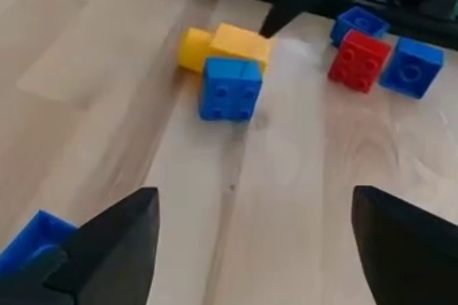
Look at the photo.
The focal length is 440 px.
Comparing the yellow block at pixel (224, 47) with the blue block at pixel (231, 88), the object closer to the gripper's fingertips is the blue block.
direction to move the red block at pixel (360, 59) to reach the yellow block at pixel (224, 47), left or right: left
